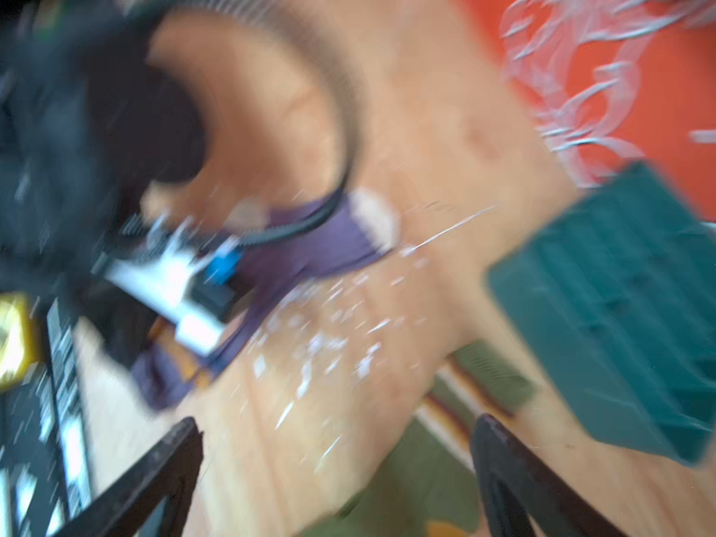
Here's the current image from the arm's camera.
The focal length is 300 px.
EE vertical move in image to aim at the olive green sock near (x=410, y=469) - down
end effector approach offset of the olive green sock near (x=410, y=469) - 0.10 m
